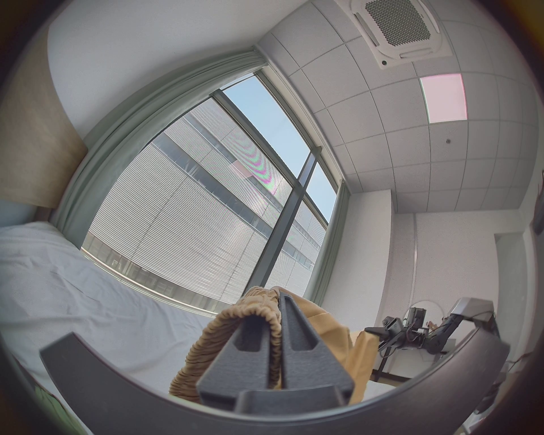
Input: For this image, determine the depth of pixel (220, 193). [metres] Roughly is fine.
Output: 1.2
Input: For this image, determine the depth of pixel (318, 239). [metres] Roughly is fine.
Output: 2.1
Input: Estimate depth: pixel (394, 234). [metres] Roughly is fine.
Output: 2.3
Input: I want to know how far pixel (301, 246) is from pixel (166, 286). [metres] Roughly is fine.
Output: 1.5
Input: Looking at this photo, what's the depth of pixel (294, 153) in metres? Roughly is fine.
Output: 2.0
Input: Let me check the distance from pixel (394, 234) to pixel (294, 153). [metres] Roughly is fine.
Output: 2.4
